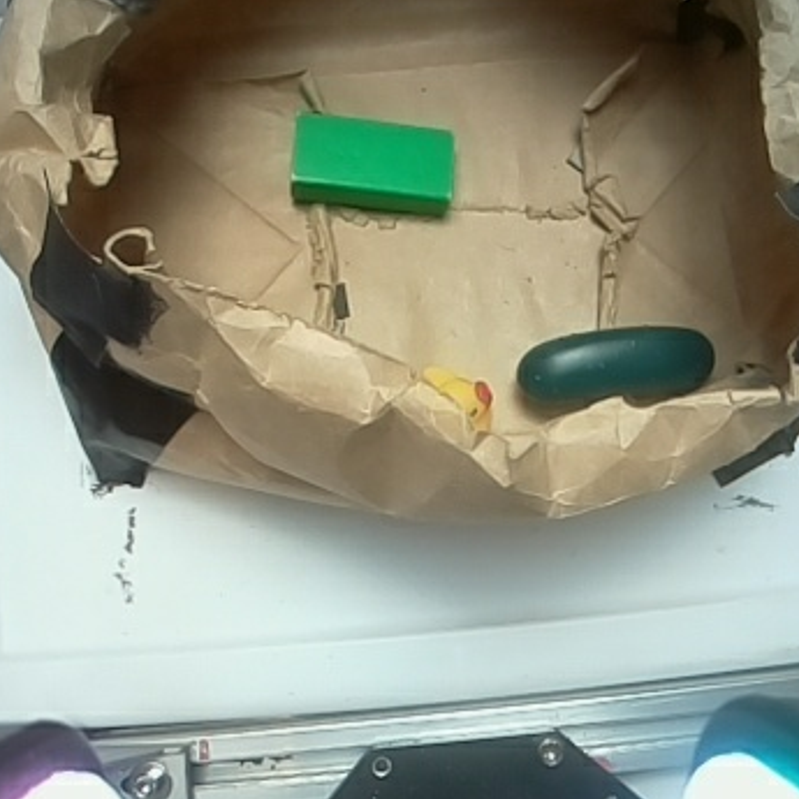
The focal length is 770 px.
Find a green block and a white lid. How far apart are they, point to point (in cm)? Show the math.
Green block: pixel (374, 165), depth ≈ 29.6 cm
White lid: pixel (441, 591), depth ≈ 30.3 cm
Offset in the image plane ≈ 16.9 cm
Depth offset = 30.3 - 29.6 = 0.7 cm
Distance = √(offset in the image plane² + depth offset²) = √(16.9² + 0.7²) = 16.9 cm
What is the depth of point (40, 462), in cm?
31.0
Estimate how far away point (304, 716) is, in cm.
30.5
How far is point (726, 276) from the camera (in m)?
0.288
